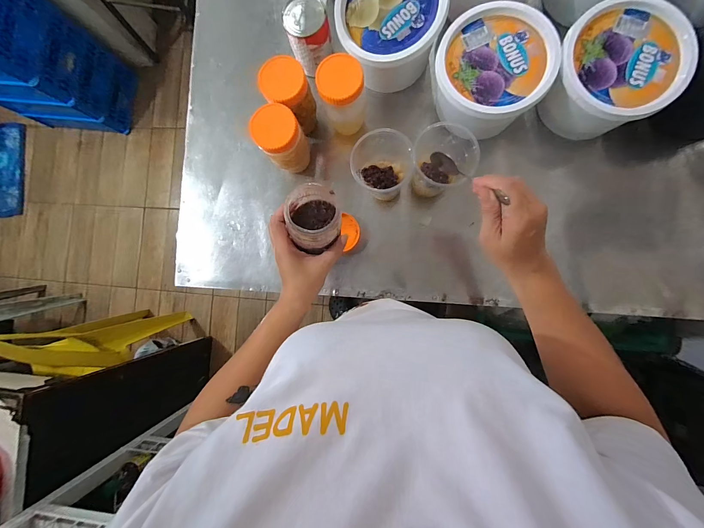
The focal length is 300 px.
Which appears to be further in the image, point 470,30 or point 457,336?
point 470,30

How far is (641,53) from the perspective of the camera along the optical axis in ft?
1.465

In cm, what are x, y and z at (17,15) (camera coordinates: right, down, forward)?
(-122.3, -90.9, 111.4)

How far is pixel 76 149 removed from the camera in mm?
1669

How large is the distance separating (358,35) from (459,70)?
0.561 ft

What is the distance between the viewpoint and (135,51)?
4.874 ft

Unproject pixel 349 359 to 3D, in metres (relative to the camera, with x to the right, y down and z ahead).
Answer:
(-0.002, 0.080, 0.256)

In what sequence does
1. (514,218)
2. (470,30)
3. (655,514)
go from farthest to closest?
(470,30) → (514,218) → (655,514)

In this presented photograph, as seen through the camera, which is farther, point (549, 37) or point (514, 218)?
point (549, 37)

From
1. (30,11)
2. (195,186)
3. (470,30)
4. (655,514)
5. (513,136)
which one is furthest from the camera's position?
(30,11)

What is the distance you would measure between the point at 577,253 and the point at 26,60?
196.2cm

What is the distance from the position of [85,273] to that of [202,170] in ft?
4.960

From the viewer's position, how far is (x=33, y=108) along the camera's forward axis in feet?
5.251

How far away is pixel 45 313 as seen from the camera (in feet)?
5.240

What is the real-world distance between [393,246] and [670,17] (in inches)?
20.21

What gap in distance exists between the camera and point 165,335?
5.030 ft

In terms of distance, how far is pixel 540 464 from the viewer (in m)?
0.200

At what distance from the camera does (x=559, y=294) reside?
1.148 ft

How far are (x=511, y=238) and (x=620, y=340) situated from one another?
0.830 m

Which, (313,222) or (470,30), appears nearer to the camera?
(313,222)

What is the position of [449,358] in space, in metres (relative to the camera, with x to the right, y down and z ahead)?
(0.082, 0.079, 0.256)

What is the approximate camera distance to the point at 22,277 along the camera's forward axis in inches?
66.82

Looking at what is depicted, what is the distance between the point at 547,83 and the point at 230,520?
60.9cm
